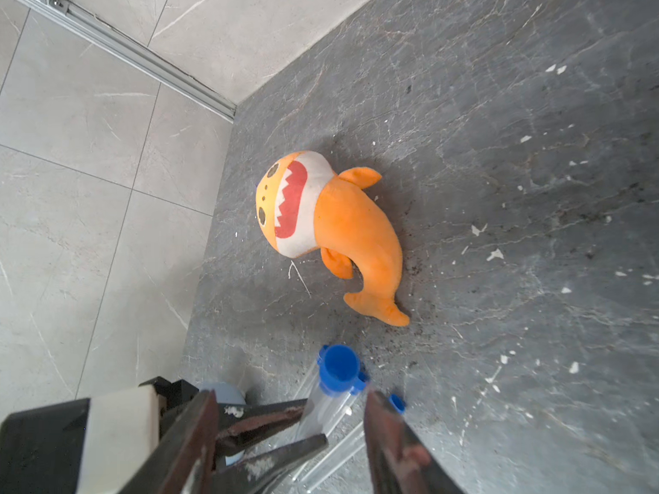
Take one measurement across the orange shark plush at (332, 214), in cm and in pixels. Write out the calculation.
Real size ≈ 18.2 cm
Opposite edges: (270, 167), (401, 268)
Size in the image = √((401 - 270)² + (268 - 167)²) = 165 px
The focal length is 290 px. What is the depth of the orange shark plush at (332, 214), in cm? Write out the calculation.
Depth = focal length × real size / size in the image = 290 × 18.2 / 165 = 32.0 cm
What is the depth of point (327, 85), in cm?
45.4
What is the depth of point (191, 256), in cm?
73.9
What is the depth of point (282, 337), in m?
0.403
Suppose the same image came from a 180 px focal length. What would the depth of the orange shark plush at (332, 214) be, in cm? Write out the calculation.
Depth = focal length × real size / size in the image = 180 × 18.2 / 165 = 19.9 cm
